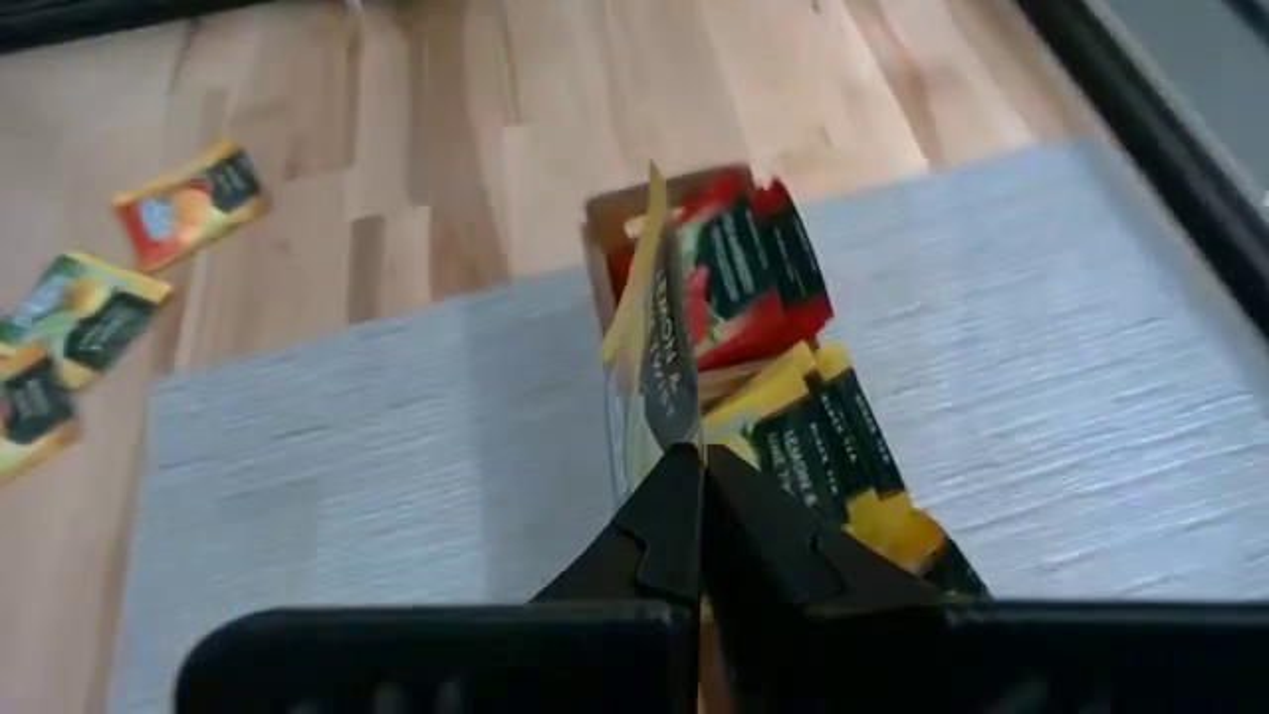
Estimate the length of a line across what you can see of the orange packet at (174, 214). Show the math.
Actual size ≈ 7.6 cm
Opposite edges: (131, 237), (254, 173)
Size in the image = √((254 − 131)² + (237 − 173)²) = 139 px
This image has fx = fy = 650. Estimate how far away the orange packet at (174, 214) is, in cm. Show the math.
Distance = focal length × actual size / size in the image = 650 × 7.6 / 139 = 35.5 cm
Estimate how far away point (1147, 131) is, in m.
0.318
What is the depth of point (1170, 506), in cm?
24.5
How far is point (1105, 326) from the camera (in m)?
0.283
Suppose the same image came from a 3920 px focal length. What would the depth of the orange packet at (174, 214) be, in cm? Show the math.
Distance = focal length × actual size / size in the image = 3920 × 7.6 / 139 = 214.3 cm
